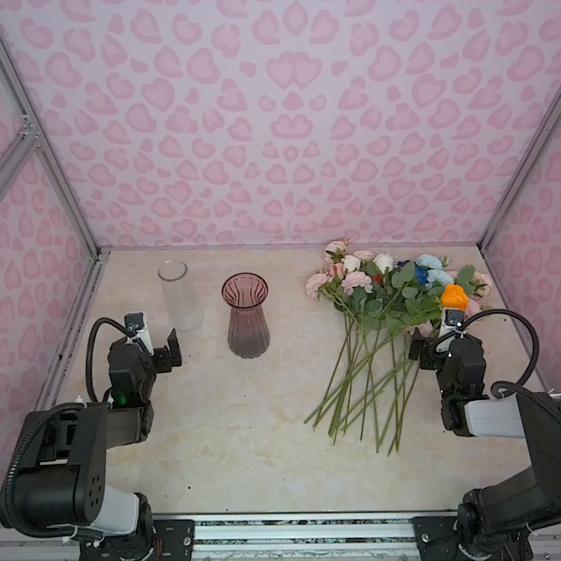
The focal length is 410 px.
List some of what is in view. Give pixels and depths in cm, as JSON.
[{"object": "tall clear ribbed glass vase", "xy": [172, 270], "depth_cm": 92.1}, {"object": "aluminium frame post", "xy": [520, 182], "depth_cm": 106.6}]
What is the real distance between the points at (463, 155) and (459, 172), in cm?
5.1
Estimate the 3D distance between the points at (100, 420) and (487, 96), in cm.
101.5
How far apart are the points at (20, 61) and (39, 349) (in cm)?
64.8
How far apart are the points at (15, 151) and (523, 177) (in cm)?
120.7
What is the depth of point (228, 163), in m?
1.061
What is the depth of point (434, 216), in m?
1.196
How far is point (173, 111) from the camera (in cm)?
95.3
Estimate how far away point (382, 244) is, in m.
1.260
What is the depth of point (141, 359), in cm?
73.2
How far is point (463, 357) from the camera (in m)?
0.718
